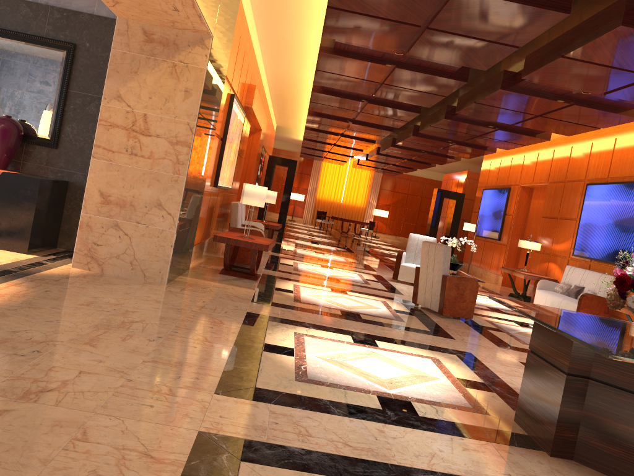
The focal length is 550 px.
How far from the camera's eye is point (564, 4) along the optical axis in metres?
4.93

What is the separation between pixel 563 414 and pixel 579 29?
14.0 feet

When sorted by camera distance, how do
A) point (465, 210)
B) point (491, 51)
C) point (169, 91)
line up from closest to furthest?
point (169, 91), point (491, 51), point (465, 210)

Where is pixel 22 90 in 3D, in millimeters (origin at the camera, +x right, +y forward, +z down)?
(-3672, 6842, -1568)

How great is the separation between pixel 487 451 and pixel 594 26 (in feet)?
14.3

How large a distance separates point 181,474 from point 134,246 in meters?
4.06

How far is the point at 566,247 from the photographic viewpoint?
1122cm

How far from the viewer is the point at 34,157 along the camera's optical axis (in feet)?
22.6

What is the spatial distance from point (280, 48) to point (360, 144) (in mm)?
6439

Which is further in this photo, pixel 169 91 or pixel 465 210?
pixel 465 210

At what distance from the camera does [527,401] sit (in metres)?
3.56

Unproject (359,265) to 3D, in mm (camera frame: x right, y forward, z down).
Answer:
(954, 12335, 1113)

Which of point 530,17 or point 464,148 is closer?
point 530,17

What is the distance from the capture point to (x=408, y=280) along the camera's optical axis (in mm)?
10409

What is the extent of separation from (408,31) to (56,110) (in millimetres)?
4425

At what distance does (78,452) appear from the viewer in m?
2.24

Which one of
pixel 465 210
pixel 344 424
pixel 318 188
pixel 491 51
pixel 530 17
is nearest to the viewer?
pixel 344 424

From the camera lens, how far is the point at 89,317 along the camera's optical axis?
419 centimetres

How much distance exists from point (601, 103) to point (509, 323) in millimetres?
3436

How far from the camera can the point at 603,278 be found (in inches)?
364

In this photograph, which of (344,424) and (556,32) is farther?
(556,32)

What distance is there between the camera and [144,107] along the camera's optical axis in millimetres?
5911

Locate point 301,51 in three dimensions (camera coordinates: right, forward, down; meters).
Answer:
(-0.32, 11.21, -3.37)
